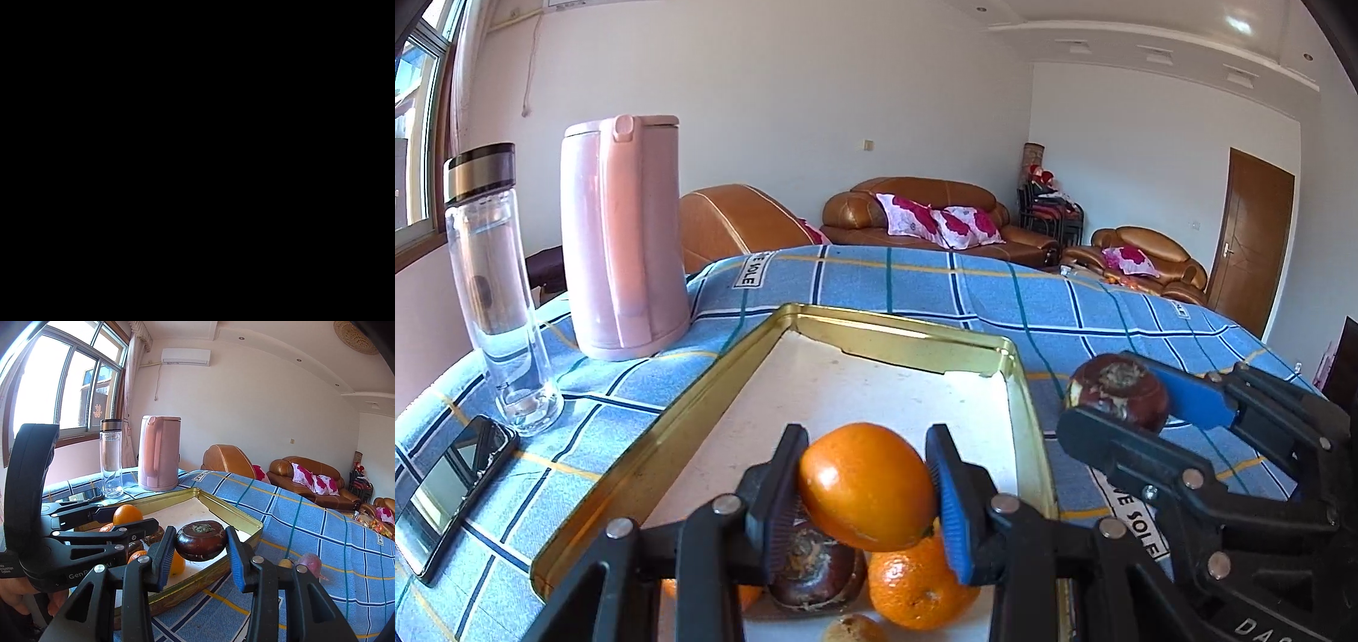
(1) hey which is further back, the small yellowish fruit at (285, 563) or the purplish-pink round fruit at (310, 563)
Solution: The small yellowish fruit is more distant.
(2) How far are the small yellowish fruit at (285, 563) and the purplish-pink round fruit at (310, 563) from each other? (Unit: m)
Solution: ~0.04m
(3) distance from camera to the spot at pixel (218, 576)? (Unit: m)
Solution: 0.18m from the camera.
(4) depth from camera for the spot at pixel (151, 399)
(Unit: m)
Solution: 2.10m from the camera.
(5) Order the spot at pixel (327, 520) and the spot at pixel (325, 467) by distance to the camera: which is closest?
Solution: Pretty sure it's the spot at pixel (327, 520).
